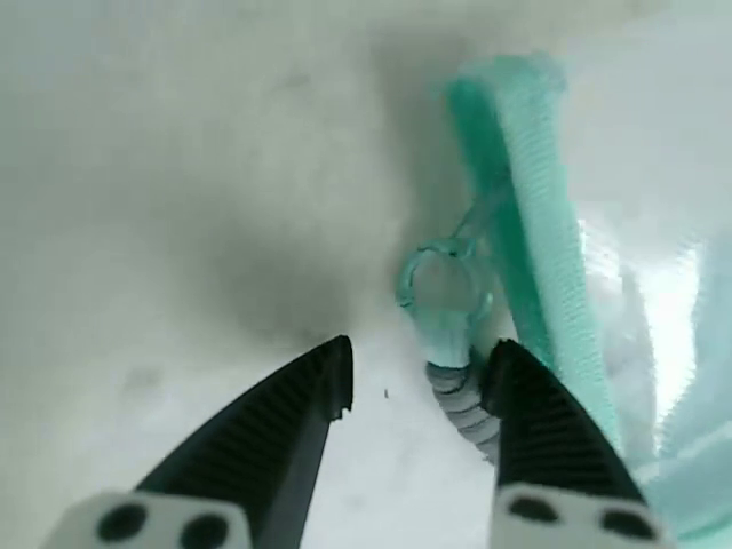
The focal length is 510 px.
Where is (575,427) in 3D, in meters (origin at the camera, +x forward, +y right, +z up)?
(0.096, 0.037, -0.028)

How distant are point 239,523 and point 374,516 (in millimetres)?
89

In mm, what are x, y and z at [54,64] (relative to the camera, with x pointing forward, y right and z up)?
(105, -66, 43)

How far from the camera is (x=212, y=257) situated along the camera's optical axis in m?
0.121

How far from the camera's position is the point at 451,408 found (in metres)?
0.138

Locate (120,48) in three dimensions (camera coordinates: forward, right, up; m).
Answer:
(0.107, -0.054, 0.047)

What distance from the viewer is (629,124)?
0.137 meters

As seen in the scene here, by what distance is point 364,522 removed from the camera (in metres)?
0.150

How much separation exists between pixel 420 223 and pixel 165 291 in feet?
0.208

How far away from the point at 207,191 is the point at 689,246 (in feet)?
0.439

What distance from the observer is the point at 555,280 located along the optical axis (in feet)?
0.406

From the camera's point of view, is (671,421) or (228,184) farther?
(671,421)

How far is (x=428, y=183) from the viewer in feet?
0.422

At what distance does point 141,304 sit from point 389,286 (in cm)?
6.0

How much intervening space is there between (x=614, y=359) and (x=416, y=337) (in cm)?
6.3

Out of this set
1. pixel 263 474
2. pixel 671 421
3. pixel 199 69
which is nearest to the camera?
pixel 263 474

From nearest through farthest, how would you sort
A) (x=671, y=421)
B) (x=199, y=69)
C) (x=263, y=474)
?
1. (x=263, y=474)
2. (x=199, y=69)
3. (x=671, y=421)

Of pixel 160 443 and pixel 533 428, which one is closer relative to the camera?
pixel 533 428

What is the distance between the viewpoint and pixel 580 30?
12.8cm

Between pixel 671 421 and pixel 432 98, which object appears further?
pixel 671 421

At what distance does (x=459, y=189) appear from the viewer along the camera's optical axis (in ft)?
0.429

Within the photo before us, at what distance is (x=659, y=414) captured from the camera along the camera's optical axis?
0.540 feet

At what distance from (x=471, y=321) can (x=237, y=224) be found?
2.51 inches
